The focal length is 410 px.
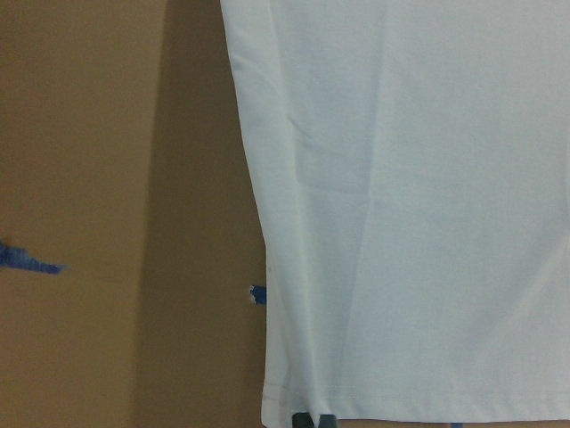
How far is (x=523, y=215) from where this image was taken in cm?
31.2

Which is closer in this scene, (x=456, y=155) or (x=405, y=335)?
(x=405, y=335)

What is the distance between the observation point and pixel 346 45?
272 millimetres

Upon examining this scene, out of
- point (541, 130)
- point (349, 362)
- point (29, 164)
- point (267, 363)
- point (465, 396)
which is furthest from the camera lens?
point (541, 130)

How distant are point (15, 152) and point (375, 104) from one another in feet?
0.69

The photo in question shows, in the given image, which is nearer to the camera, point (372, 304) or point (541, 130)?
point (372, 304)

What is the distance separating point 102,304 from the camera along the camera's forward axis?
0.22 m

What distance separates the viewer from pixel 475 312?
0.29 meters

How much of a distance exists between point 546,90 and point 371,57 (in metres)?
0.16

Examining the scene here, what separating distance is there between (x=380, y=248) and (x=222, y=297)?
10.7 cm

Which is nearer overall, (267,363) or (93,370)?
(267,363)

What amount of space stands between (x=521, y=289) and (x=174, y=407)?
25.4 centimetres

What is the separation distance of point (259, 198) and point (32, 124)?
0.12 meters

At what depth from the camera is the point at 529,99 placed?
321mm

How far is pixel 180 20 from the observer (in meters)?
0.24

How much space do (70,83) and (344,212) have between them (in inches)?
6.74

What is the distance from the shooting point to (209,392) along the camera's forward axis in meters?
0.23

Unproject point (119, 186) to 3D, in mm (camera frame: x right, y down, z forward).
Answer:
(-89, -16, 223)

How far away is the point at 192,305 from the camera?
0.757 feet

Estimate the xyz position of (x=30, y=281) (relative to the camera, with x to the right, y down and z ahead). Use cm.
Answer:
(-12.7, 3.2, 20.6)

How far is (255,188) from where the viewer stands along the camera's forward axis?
0.19 metres

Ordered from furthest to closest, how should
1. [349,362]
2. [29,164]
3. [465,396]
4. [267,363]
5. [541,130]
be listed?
[541,130] > [465,396] > [349,362] > [29,164] > [267,363]

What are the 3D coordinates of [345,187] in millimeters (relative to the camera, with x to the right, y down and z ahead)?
(38, -18, 265)
